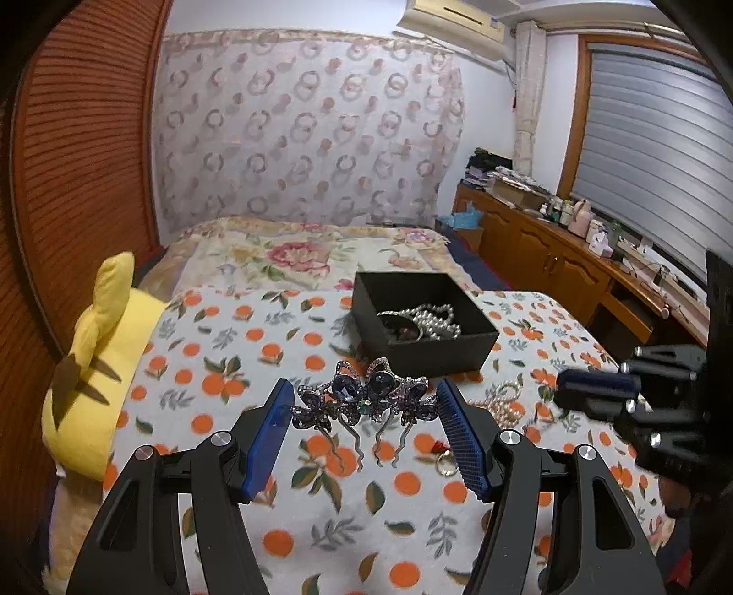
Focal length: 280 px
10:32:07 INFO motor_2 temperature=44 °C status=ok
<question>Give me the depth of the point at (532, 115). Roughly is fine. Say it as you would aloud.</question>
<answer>One hundred fifty centimetres</answer>
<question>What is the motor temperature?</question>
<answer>44 °C</answer>
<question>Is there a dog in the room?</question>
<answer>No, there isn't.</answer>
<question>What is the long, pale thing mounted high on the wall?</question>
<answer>An air conditioner</answer>
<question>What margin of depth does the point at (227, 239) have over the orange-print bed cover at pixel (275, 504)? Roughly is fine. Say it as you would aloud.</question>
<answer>Ninety-two centimetres</answer>
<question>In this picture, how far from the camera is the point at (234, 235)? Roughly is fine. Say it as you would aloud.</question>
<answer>One hundred thirteen centimetres</answer>
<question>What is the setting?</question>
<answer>It is a bedroom with a bed and wooden cabinets.</answer>
